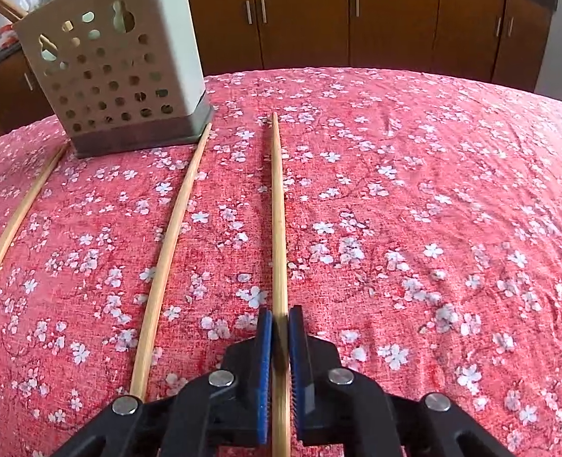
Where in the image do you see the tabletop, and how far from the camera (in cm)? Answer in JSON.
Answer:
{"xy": [483, 214], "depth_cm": 15.9}

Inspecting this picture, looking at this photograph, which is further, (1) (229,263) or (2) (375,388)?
(1) (229,263)

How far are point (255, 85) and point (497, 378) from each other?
29.6 cm

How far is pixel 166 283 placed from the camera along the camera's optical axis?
14.3cm

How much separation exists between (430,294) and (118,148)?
0.798 feet

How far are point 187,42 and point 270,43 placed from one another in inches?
44.44

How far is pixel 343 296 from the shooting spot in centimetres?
13.3

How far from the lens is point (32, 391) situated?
104 mm

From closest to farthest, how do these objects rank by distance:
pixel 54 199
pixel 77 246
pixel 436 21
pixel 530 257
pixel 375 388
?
pixel 375 388, pixel 530 257, pixel 77 246, pixel 54 199, pixel 436 21

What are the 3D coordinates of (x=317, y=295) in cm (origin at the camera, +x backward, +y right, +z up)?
(-13.4, 1.6, -3.0)

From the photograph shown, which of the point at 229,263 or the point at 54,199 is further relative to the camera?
the point at 54,199

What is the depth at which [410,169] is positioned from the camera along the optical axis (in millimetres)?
187

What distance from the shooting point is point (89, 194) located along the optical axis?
19.7cm

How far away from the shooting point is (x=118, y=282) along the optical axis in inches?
5.74

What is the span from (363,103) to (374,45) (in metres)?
1.166

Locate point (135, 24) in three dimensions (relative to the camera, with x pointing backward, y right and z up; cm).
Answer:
(-14.7, -8.9, 12.7)

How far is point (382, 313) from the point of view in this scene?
126 millimetres

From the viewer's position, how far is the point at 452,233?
15.0cm
